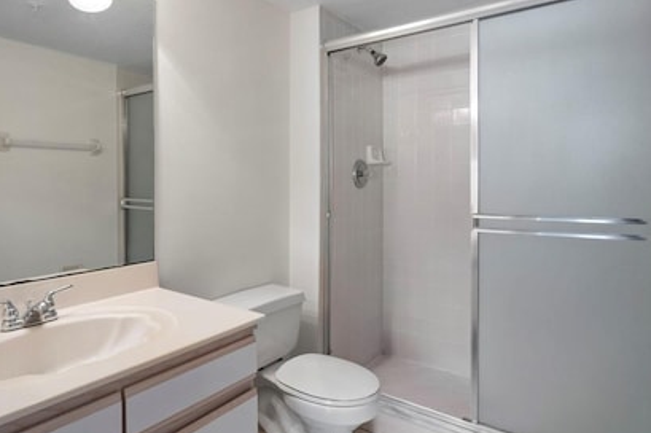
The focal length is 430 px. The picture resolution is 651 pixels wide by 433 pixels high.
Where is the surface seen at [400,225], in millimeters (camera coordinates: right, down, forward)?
(465, 45, 2947)

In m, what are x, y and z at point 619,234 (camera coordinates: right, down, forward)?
(1.04, 0.05, 1.74)

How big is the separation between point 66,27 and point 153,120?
0.44 metres

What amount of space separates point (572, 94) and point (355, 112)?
114cm

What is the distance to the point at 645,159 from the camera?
1685 millimetres

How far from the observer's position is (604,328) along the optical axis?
1803 mm

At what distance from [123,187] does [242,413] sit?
3.01ft

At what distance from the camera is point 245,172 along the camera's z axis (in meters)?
2.10

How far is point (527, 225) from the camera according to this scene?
187 cm

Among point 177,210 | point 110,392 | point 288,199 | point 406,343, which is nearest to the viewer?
point 110,392

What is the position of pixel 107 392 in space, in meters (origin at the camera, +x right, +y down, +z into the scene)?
(-0.49, 0.39, 0.93)

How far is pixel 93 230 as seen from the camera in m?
1.47

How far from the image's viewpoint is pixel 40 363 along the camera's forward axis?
3.76ft

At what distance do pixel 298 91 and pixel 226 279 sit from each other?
111 cm

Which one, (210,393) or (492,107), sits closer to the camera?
(210,393)

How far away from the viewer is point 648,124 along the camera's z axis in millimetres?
1670

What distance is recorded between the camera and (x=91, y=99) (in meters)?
1.43

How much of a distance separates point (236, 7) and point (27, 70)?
1.06m

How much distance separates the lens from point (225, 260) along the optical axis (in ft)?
6.53

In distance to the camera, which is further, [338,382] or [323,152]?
[323,152]

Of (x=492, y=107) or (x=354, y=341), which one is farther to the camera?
(x=354, y=341)

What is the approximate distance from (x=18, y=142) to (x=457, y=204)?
2327mm

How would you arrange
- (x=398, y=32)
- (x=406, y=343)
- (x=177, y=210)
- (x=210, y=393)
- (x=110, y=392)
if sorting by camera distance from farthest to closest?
(x=406, y=343) > (x=398, y=32) > (x=177, y=210) > (x=210, y=393) > (x=110, y=392)
